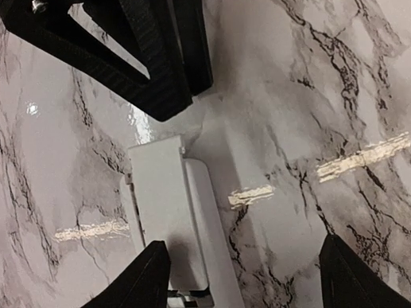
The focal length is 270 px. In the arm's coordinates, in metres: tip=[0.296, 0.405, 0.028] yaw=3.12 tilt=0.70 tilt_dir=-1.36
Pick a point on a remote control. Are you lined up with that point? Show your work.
Remote control: pixel (172, 208)
Where the gripper would land if lowered straight down: (252, 241)
Offset right in the picture: about -0.028 m
Offset up in the picture: about 0.016 m
Picture right, in the arm's axes = (cos(yaw), sin(yaw)) = (cos(3.12), sin(3.12)) = (-1.000, 0.022)
Picture up, in the arm's axes = (-sin(yaw), cos(yaw)) = (-0.022, -1.000)
Move = offset right * picture right + offset up * picture up = -0.028 * (-1.000, 0.022) + 0.016 * (-0.022, -1.000) = (0.028, -0.017) m
Target = tip + move = (0.296, 0.405) + (0.028, -0.017) = (0.324, 0.388) m
Length of the move = sqrt(0.028^2 + (-0.017)^2) = 0.033 m
Lined up (within 0.02 m)? 0.033 >= 0.02, so no
